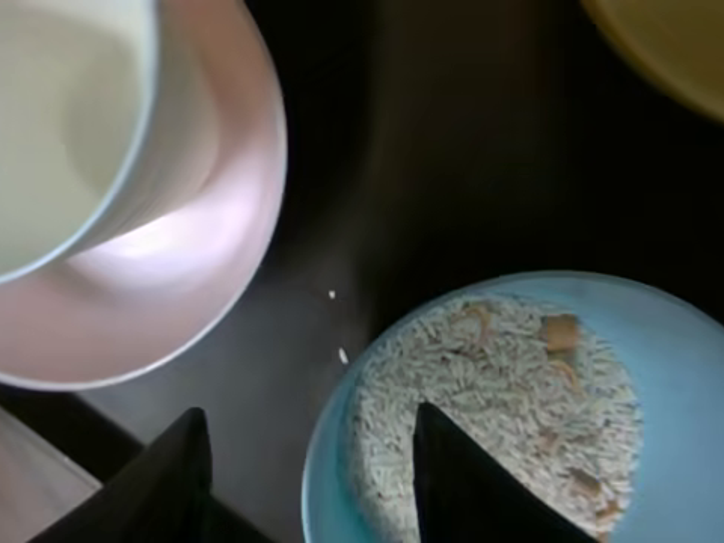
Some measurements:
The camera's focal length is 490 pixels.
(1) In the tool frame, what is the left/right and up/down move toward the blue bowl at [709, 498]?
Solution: Needs 0.113 meters to the right and 0.043 meters down to point at the blue bowl at [709, 498].
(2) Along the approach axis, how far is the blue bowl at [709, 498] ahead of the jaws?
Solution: 0.025 meters along the approach axis.
